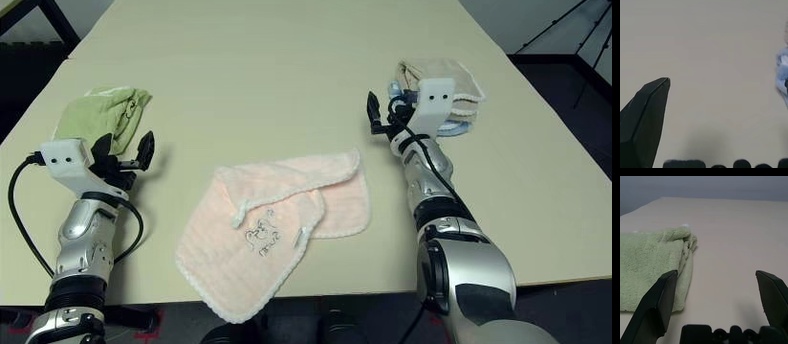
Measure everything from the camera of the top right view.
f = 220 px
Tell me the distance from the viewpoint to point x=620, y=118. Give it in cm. 8.4
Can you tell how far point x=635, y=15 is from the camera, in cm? 40.5
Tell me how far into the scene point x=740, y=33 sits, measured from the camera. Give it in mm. 319
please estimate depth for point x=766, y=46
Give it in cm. 28.8
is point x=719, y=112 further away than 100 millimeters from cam yes
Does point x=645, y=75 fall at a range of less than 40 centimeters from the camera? yes
